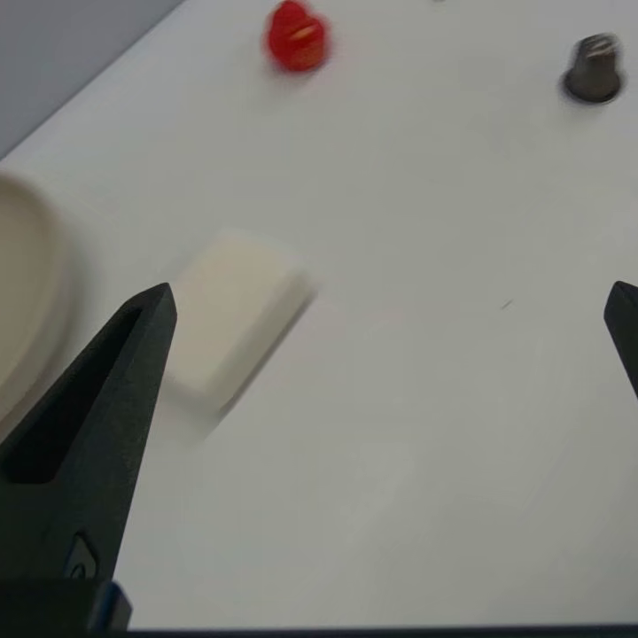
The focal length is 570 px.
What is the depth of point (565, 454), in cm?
24.5
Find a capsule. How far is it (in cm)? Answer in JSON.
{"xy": [591, 69], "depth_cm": 31.9}
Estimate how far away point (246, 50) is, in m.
0.433
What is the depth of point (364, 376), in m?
0.285
